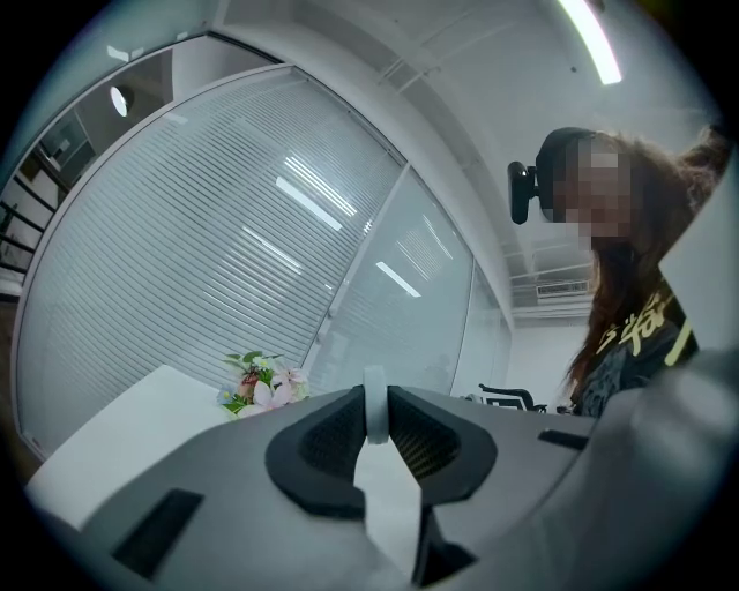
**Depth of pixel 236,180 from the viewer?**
19.0 in

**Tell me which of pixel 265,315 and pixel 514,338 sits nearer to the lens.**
pixel 265,315

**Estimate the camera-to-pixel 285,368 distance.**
11.2 in

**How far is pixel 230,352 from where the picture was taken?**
17.7 in

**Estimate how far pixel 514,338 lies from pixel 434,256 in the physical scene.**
106.9 in

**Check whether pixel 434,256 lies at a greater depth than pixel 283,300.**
yes

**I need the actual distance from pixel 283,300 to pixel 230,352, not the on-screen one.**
9.6 in

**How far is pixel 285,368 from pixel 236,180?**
27.2 in

